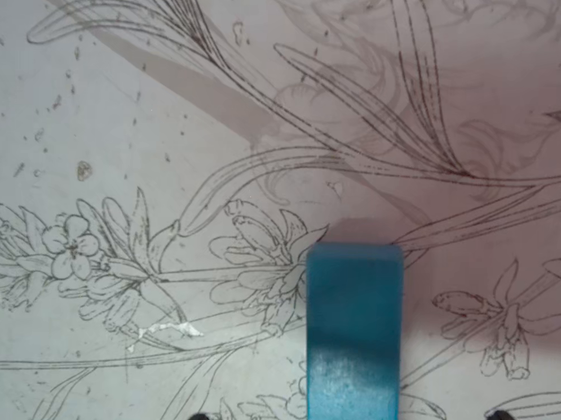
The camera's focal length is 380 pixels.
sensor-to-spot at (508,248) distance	4.4 inches
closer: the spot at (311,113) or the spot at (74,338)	the spot at (311,113)
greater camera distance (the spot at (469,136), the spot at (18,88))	the spot at (18,88)
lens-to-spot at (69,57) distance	5.6 inches
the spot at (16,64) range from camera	5.8 inches
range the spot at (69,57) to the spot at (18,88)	0.8 inches
